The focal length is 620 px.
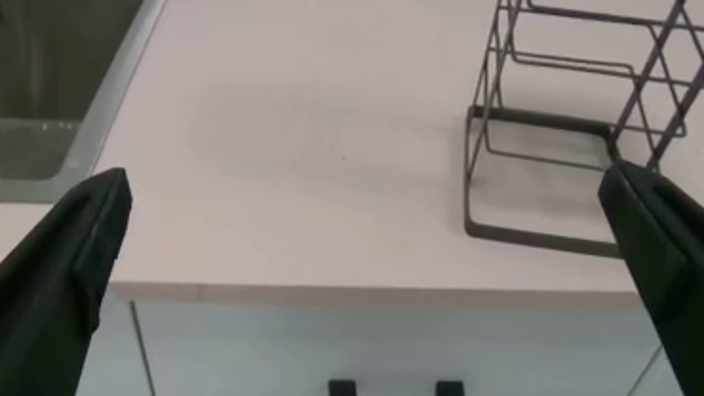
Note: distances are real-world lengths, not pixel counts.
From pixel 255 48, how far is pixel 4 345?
521 mm

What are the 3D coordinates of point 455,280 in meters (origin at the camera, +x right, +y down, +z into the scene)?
(0.062, 0.050, 0.371)

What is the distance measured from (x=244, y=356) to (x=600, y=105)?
365 millimetres

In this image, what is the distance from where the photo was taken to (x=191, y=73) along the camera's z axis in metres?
0.53

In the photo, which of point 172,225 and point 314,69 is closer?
point 172,225

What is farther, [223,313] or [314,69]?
[314,69]

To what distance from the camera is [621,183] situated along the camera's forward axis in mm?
124

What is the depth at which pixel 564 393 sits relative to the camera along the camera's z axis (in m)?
0.47

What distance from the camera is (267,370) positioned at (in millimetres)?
427

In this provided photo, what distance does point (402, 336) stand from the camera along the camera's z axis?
0.41 meters

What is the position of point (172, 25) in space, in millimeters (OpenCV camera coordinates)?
(-175, -167, 599)

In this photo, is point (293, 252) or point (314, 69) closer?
point (293, 252)

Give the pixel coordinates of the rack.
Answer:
(613, 63)

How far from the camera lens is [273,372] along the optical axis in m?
0.43

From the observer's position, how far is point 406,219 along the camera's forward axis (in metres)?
0.41

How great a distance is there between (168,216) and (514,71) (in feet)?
1.15

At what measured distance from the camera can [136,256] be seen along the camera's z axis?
0.36 m

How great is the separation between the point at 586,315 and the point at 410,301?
0.404 feet
